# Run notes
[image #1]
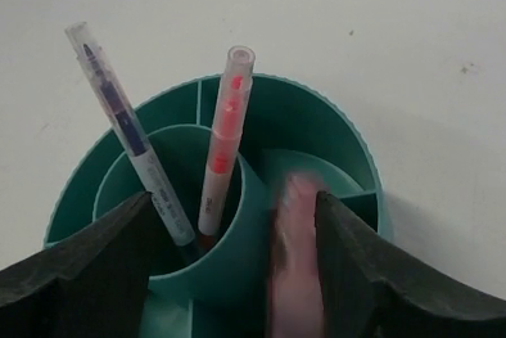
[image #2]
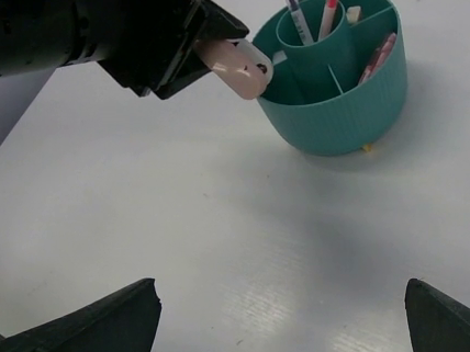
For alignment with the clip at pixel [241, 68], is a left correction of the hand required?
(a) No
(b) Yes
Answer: (b)
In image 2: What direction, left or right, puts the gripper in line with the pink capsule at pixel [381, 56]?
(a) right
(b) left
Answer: (a)
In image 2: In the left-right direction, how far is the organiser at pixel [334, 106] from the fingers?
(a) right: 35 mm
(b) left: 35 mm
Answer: (a)
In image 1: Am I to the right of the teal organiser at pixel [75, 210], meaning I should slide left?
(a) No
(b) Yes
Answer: (b)
